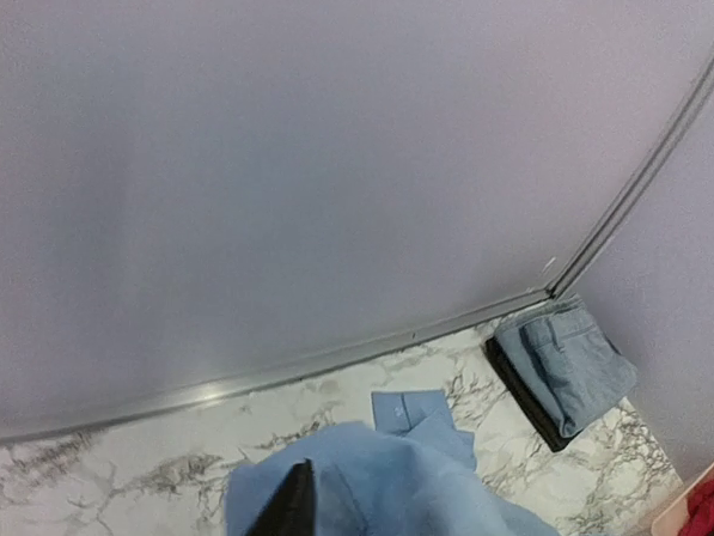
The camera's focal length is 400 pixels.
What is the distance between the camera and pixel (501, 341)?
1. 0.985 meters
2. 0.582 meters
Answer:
2
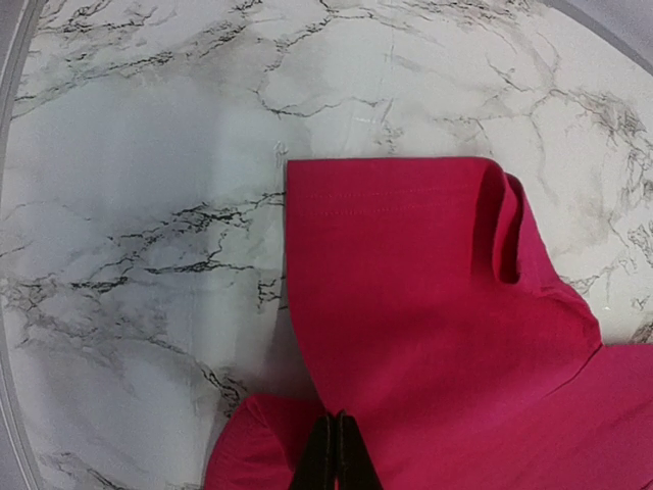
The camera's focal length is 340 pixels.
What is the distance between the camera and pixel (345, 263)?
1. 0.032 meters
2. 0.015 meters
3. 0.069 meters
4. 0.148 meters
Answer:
4
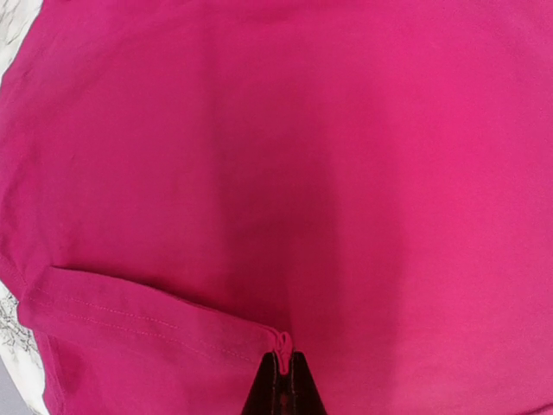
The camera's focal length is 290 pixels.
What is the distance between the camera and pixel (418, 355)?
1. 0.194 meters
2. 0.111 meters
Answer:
2
